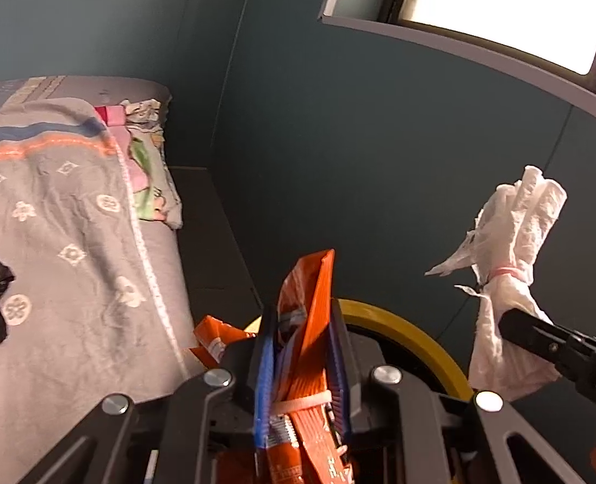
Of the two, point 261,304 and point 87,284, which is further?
point 261,304

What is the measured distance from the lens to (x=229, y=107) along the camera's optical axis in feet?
4.595

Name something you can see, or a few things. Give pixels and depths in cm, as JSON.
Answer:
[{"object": "yellow-rimmed bin", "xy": [413, 328], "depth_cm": 36.9}, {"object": "bed", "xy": [43, 252], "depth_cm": 36.5}, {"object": "orange snack wrapper", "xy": [306, 318], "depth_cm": 11.2}]

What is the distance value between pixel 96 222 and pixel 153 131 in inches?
18.80

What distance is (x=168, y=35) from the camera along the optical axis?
122.9 centimetres

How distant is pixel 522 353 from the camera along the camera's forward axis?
0.149 meters

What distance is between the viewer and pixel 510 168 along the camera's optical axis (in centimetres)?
35.5

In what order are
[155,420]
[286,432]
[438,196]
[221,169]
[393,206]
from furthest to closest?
[221,169], [393,206], [438,196], [286,432], [155,420]

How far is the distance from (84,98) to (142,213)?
32.09 inches

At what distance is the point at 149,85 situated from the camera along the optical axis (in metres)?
1.233

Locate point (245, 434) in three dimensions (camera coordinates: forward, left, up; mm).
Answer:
(67, 12, -44)

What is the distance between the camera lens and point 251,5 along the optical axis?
3.954 feet

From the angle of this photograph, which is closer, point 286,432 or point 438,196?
point 286,432

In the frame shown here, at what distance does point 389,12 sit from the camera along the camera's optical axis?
0.728 metres

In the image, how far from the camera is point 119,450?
0.055 metres

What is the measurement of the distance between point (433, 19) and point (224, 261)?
1.025 m

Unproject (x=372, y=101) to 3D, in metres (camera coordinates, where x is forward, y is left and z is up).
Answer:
(0.588, -0.143, 0.268)

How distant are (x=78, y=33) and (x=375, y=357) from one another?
1676mm
